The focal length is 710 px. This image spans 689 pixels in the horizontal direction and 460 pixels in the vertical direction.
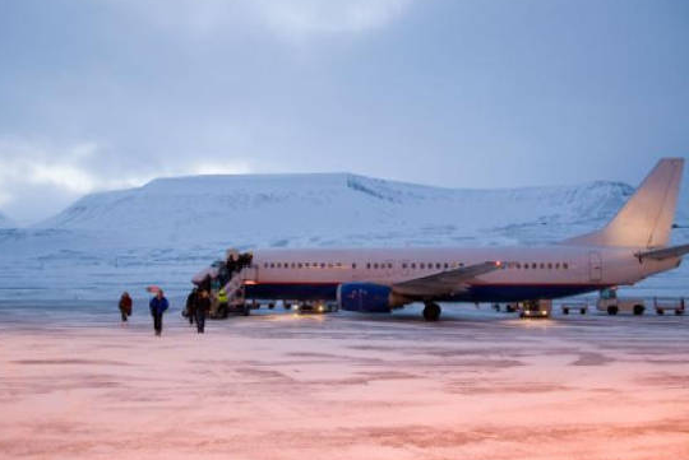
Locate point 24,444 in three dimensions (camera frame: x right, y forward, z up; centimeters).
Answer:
(-366, 813, -245)

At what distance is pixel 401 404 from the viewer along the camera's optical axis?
35.4 feet

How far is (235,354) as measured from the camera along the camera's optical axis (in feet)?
57.8

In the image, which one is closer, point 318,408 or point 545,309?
point 318,408

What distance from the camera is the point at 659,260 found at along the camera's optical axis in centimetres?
3243

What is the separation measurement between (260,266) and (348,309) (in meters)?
6.04

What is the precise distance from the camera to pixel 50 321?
28.8 metres

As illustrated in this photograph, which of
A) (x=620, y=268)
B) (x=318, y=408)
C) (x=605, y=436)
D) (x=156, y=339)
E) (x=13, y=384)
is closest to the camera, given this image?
(x=605, y=436)

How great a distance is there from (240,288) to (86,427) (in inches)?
1016

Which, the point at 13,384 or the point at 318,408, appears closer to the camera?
the point at 318,408

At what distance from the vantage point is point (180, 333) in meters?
24.0

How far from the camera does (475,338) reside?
75.2ft

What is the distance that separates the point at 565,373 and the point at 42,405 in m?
9.67

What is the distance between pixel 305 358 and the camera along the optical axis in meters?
17.0

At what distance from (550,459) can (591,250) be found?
89.7ft

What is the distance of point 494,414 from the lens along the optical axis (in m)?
10.0

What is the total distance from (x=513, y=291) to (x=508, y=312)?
8117 millimetres

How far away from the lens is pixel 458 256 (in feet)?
111

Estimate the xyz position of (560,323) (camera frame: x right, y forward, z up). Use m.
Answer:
(9.43, 30.96, -4.06)

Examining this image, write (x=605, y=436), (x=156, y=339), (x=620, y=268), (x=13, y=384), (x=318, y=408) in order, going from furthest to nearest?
(x=620, y=268), (x=156, y=339), (x=13, y=384), (x=318, y=408), (x=605, y=436)

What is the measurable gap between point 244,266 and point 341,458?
92.0 ft

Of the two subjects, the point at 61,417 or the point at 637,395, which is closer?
the point at 61,417

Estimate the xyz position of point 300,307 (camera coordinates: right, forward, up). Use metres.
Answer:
(-2.50, 40.16, -4.41)
